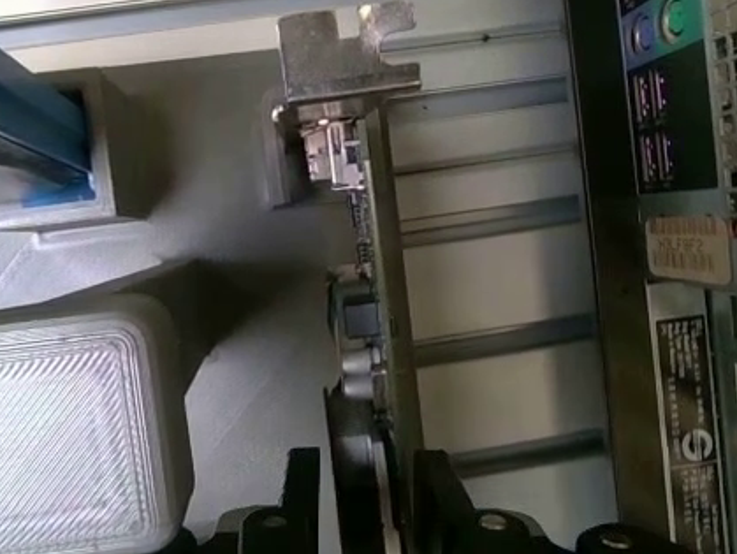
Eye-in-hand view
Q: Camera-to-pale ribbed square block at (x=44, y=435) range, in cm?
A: 7.3 cm.
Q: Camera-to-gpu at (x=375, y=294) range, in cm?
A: 14.8 cm.
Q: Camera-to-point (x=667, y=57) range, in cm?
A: 19.2 cm.
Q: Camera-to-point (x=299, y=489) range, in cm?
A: 12.1 cm.
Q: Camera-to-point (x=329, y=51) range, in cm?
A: 9.4 cm.
